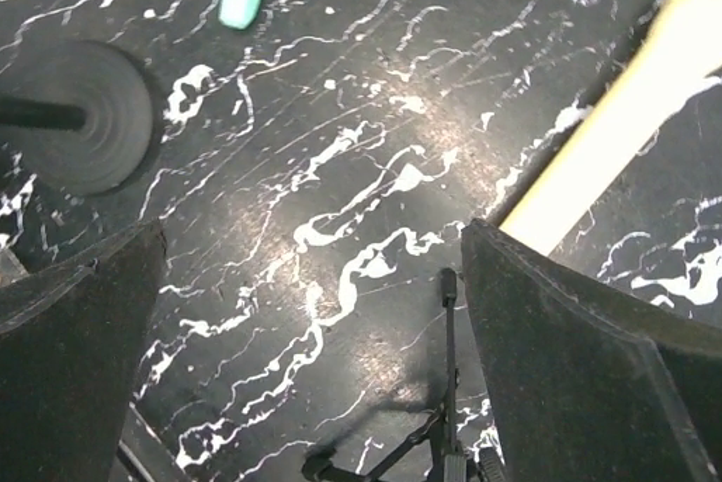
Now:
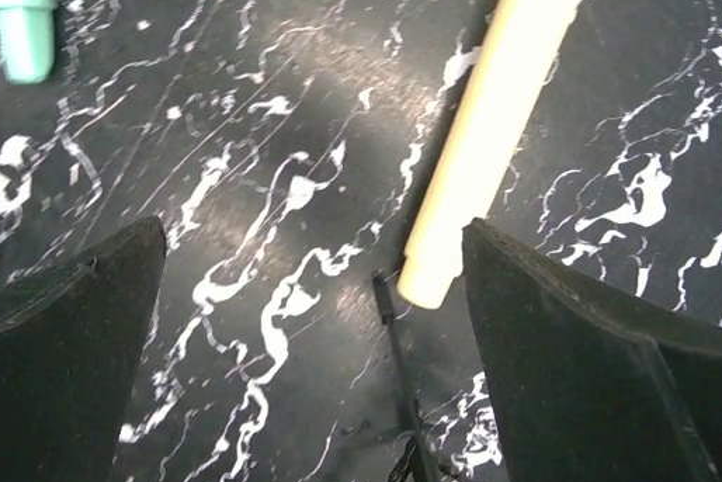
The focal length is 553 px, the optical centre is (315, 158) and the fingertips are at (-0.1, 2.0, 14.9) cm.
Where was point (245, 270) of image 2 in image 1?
[342, 226]
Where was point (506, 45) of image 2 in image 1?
[612, 111]
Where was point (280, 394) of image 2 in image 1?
[336, 339]
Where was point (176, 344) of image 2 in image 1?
[266, 269]
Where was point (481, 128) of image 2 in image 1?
[575, 169]
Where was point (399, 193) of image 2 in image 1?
[488, 204]
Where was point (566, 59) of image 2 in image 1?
[664, 139]
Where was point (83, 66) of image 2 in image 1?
[272, 28]
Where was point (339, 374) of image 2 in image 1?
[391, 339]
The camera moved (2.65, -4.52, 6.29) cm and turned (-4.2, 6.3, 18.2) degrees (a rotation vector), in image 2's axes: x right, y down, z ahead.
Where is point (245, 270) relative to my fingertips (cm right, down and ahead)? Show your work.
Same point in image 1: (342, 226)
Lens distortion: small
With the camera's turn undone = (342, 226) rotated by (4.2, -6.3, -18.2) degrees = (296, 184)
Parallax in y = 184 − 270 = -86 px
Pixels from centre = 184 − 158 = 26 px
Depth = (focal length × move down − pixels from centre × move ahead) ÷ parallax = (553 × (-4.52) − 26 × 6.29) ÷ (-86) = (-2499.56 − 163.54) ÷ (-86) = -2663.1 ÷ (-86) = 31.0 cm
Right of the camera = (x − centre x) × depth ÷ focal length = (245 − 315) × 31.0 ÷ 553 = -3.9 cm
Down from the camera = (y − centre y) × depth ÷ focal length = (270 − 158) × 31.0 ÷ 553 = 6.3 cm
From the fingertips = (right, down, depth) − fingertips = (-3.9, 6.3, 31.0) − (-0.1, 2.0, 14.9) = (-3.8, 4.3, 16.1) cm
Between the fingers? no
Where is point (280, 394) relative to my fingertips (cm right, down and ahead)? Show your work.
Same point in image 1: (336, 339)
Lens distortion: small
With the camera's turn undone = (336, 339) rotated by (4.2, -6.3, -18.2) degrees = (324, 289)
Parallax in y = 289 − 394 = -105 px
Pixels from centre = 289 − 158 = 131 px
Depth = (focal length × move down − pixels from centre × move ahead) ÷ parallax = (553 × (-4.52) − 131 × 6.29) ÷ (-105) = (-2499.56 − 823.99) ÷ (-105) = -3323.55 ÷ (-105) = 31.7 cm
Right of the camera = (x − centre x) × depth ÷ focal length = (280 − 315) × 31.7 ÷ 553 = -2.0 cm
Down from the camera = (y − centre y) × depth ÷ focal length = (394 − 158) × 31.7 ÷ 553 = 13.5 cm
From the fingertips = (right, down, depth) − fingertips = (-2.0, 13.5, 31.7) − (-0.1, 2.0, 14.9) = (-1.9, 11.5, 16.8) cm
Between the fingers? no
